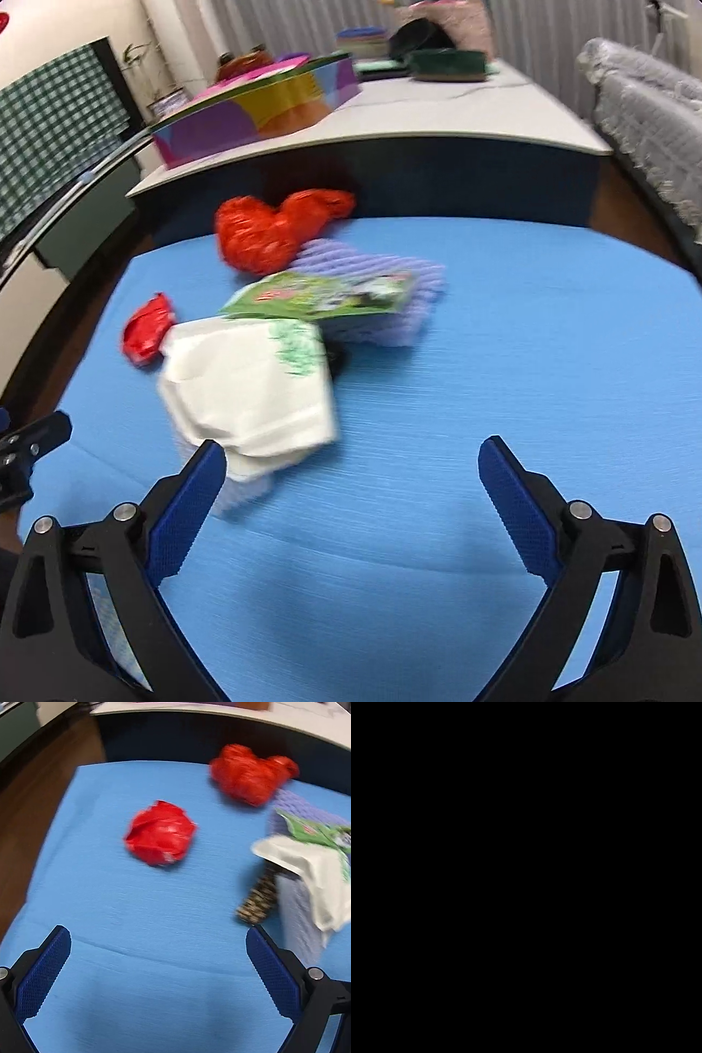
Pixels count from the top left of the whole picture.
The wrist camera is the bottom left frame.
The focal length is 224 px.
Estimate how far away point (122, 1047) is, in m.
0.148
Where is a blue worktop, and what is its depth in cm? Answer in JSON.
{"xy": [145, 904], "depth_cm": 22.6}
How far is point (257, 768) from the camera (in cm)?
24.6
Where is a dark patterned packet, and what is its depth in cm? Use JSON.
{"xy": [257, 896], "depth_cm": 20.2}
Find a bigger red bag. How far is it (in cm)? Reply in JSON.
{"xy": [250, 777], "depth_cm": 24.4}
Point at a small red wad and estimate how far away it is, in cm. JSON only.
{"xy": [159, 837], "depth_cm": 23.8}
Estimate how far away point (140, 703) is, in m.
0.305
